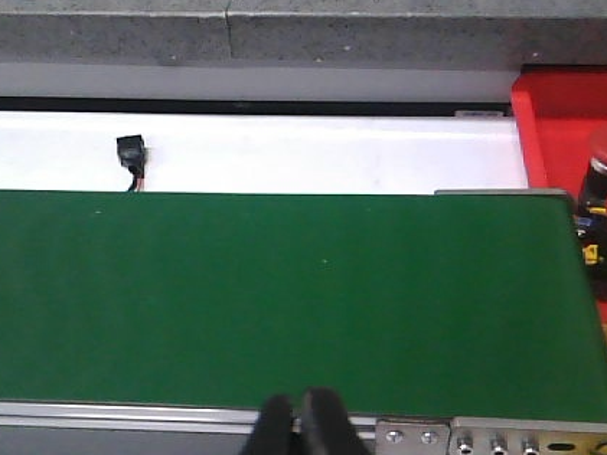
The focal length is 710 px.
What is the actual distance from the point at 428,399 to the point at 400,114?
338mm

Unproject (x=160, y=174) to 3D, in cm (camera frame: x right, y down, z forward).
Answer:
(-11.2, -4.1, 55.8)

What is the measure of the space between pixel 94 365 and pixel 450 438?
173mm

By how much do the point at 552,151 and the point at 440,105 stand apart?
0.100 m

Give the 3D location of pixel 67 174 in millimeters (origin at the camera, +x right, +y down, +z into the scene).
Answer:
(-188, -42, 566)

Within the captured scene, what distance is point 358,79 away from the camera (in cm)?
58.1

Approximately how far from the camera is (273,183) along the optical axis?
0.543 m

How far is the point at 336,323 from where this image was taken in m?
0.355

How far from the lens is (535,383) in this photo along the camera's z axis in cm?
32.4

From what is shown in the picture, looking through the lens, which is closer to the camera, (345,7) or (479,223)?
(479,223)

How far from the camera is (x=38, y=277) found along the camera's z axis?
387 mm

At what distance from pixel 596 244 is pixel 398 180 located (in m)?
0.155

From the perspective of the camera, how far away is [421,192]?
20.66 inches

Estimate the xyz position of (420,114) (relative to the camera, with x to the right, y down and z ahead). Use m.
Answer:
(0.099, -0.096, 0.610)

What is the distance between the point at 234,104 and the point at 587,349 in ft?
1.235

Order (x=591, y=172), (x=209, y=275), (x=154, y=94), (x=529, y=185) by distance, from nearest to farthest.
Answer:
(x=209, y=275) < (x=591, y=172) < (x=529, y=185) < (x=154, y=94)

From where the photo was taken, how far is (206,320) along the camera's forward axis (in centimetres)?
36.0

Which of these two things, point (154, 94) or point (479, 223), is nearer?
point (479, 223)

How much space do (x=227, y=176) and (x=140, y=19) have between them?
0.436 ft

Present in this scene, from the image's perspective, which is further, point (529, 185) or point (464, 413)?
point (529, 185)

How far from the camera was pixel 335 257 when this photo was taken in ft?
1.273

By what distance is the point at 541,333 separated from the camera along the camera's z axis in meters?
0.345

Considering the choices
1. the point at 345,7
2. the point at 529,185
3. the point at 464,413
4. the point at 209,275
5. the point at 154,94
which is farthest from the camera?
the point at 154,94
